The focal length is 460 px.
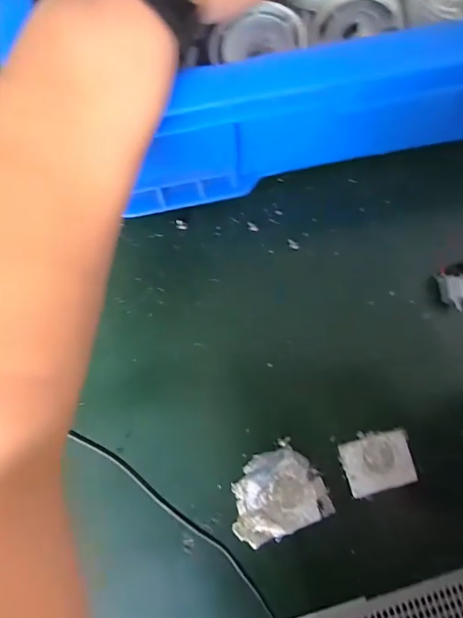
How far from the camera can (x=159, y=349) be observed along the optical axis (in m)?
0.330

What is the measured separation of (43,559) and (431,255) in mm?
302

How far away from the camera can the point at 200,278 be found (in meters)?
0.332

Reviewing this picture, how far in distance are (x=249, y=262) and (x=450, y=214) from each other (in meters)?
0.162

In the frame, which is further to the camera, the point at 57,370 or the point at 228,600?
the point at 228,600

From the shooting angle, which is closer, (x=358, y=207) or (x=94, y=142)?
(x=94, y=142)

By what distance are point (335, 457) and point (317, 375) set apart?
0.188 feet

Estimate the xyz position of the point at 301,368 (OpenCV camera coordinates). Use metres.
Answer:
(0.050, 0.042, 0.325)

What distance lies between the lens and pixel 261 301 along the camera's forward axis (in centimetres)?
33.2

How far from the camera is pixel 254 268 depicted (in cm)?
33.3

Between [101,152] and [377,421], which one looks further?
[377,421]

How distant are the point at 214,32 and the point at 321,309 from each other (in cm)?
18.9

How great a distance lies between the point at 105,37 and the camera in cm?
16.2

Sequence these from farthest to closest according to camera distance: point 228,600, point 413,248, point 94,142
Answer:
point 413,248 → point 228,600 → point 94,142

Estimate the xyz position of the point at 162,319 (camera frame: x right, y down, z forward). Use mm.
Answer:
(-49, 7, 330)

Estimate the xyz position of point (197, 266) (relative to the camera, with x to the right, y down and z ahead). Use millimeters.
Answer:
(-24, -31, 333)

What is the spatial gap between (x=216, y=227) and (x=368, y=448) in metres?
0.190

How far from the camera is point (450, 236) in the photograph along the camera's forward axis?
1.118ft

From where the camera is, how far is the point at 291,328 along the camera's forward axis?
0.331 metres

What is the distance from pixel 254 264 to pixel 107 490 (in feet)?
0.615

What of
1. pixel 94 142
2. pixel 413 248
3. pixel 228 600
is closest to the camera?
pixel 94 142

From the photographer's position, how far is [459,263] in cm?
32.2

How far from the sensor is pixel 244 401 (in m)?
0.323
